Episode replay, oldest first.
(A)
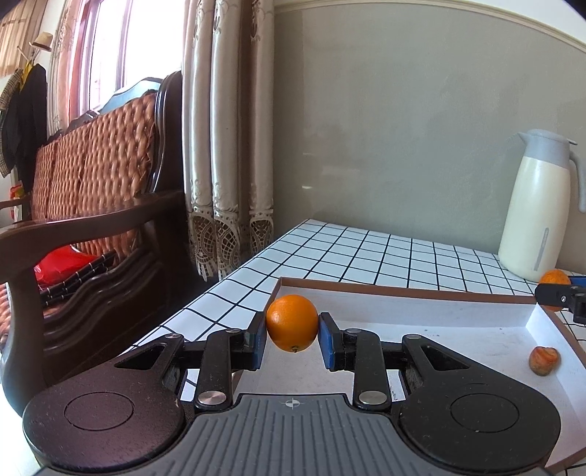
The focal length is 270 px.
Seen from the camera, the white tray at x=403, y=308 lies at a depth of 10.7 in.
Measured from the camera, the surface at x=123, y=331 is 21.2 in away.
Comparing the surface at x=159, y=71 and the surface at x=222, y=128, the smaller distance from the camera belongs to the surface at x=222, y=128.
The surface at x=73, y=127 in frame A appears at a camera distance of 34.8 in.
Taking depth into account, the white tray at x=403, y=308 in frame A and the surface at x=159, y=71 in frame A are 46.7 in apart.
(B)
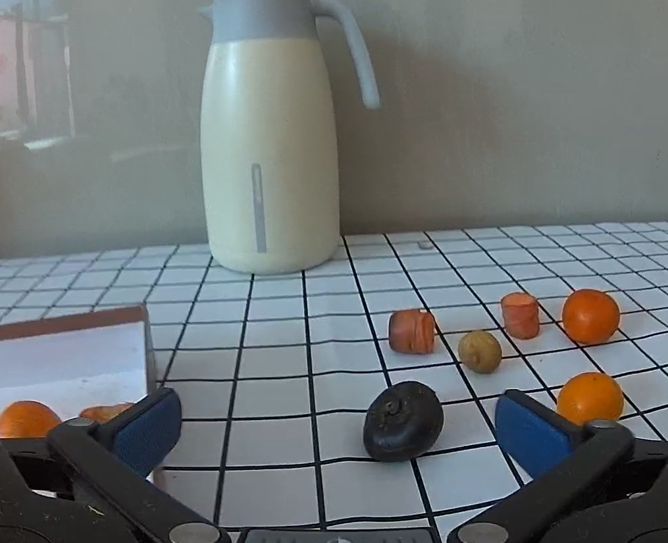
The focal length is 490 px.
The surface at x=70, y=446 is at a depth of 3.2 in.
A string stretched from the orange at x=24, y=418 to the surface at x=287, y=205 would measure 11.5 in.
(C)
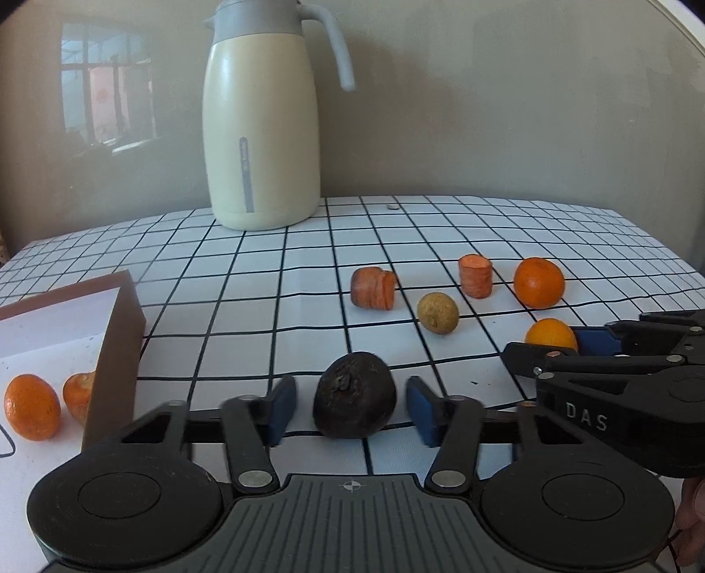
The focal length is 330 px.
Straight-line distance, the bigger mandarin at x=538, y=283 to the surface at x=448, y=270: 3.3 in.
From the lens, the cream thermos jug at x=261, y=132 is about 11.2 in away.
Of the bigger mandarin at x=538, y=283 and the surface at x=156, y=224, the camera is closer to the bigger mandarin at x=538, y=283.
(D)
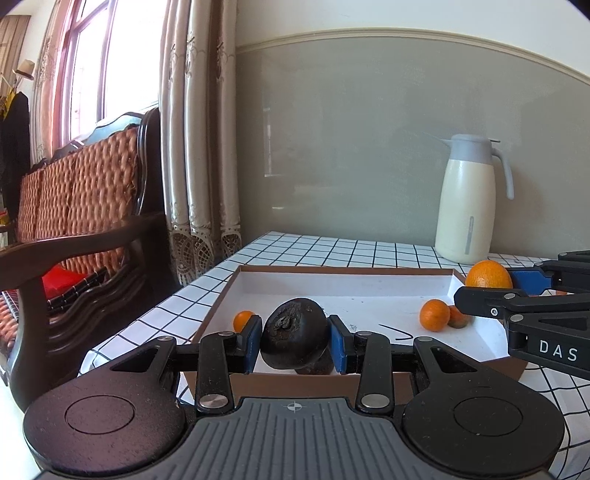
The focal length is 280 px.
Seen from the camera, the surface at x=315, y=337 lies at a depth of 5.1 in.
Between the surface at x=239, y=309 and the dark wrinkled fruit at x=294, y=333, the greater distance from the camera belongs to the surface at x=239, y=309.
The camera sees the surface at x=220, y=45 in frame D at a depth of 22.1 in.
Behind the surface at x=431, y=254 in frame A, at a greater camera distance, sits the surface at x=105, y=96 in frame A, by 27.5 in.
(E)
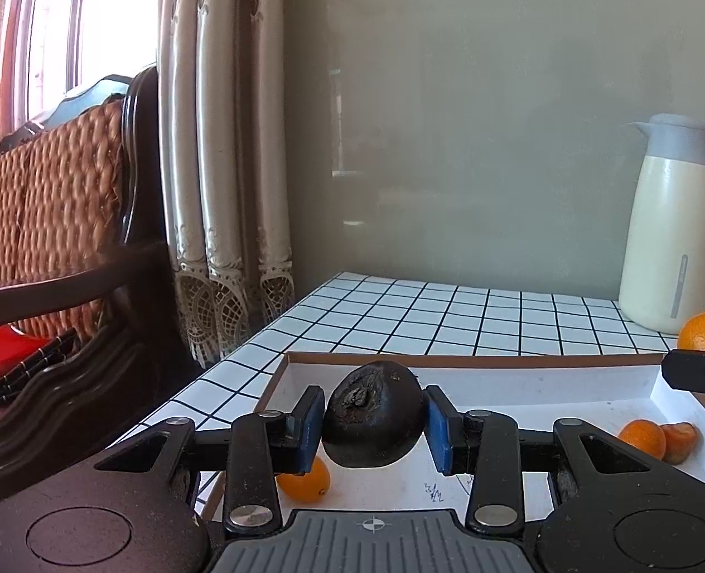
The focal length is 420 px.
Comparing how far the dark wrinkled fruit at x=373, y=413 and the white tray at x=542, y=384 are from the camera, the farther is the white tray.
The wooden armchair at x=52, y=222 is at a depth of 29.2 in.
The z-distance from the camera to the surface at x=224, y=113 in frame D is 24.7 in.
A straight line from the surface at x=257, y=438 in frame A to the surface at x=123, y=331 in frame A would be 25.4 in long.
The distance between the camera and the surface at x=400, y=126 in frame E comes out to 23.9 in.
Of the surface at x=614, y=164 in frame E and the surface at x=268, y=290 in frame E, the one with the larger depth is the surface at x=268, y=290 in frame E.
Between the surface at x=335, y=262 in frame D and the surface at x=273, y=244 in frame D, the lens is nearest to the surface at x=335, y=262 in frame D.
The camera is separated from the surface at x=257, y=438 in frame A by 1.9 in.
